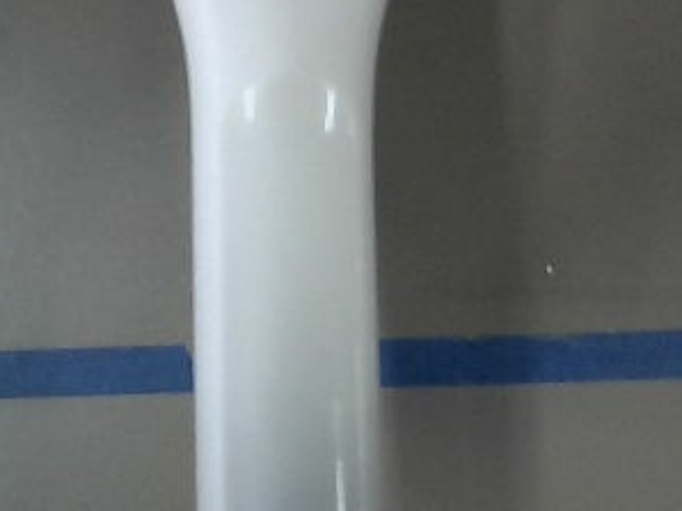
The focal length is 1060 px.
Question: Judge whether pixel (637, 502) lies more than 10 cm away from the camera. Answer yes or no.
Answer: yes

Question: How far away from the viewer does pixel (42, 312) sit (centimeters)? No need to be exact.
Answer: Maybe 20 cm.

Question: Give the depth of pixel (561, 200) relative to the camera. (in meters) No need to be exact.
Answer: Maybe 0.21 m.

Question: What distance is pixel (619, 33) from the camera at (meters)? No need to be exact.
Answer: It's 0.20 m away.

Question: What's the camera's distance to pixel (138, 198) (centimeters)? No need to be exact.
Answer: 20 cm from the camera.

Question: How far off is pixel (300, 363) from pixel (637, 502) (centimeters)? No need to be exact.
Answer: 12 cm

